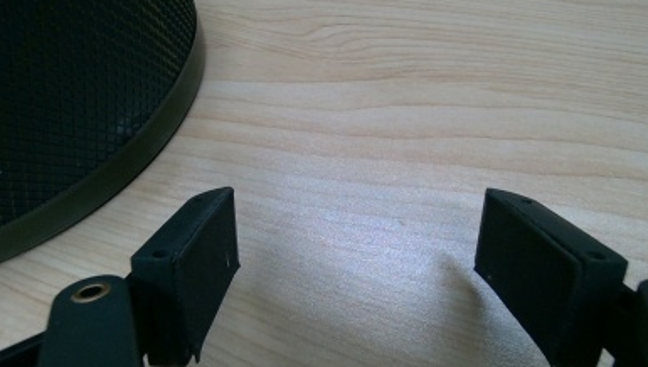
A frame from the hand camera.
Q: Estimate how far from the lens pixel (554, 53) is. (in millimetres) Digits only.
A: 159
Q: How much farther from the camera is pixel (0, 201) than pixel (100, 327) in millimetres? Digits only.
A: 47
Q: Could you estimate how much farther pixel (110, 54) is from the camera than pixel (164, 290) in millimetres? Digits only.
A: 43
